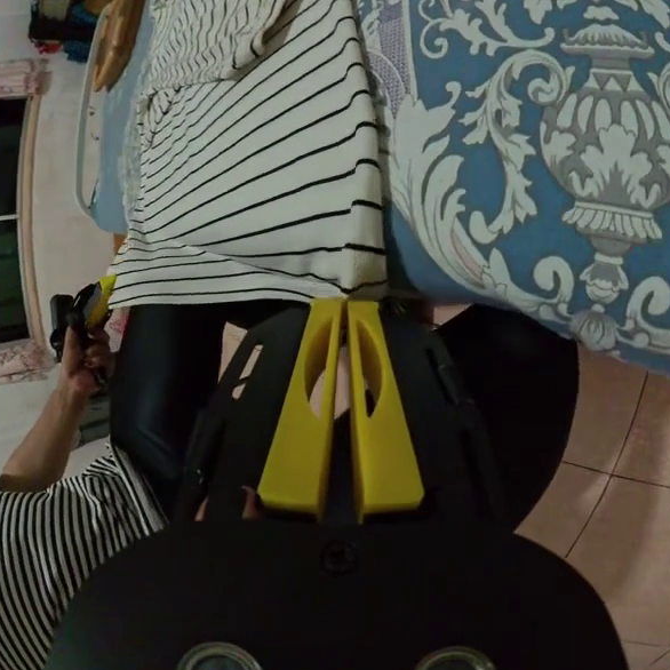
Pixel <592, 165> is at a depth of 15.0 centimetres.
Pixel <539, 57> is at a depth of 14.8 centimetres.
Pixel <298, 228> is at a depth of 33.4 centimetres.
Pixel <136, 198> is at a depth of 85.3 centimetres.
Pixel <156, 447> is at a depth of 54.1 centimetres.
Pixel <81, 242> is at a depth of 358.2 centimetres.
